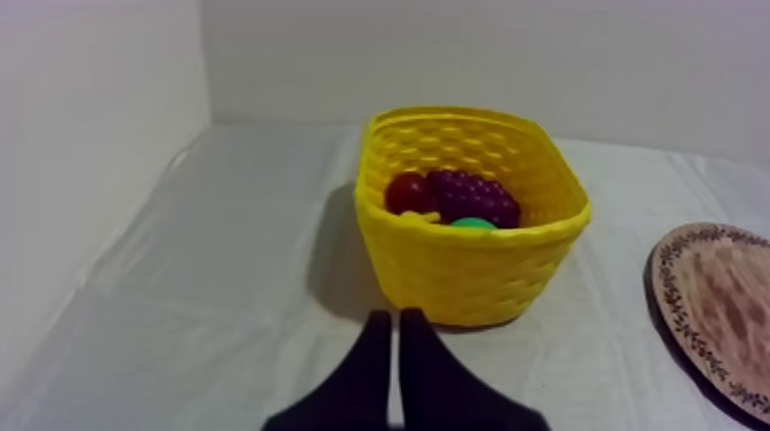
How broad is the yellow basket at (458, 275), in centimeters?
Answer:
17.0 cm
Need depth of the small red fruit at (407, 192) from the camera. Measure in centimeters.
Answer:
46.7 cm
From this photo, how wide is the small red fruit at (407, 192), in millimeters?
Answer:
47 mm
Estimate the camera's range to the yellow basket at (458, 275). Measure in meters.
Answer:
0.309 m
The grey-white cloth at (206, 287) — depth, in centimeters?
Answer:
40.0 cm
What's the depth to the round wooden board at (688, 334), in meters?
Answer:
0.324 m
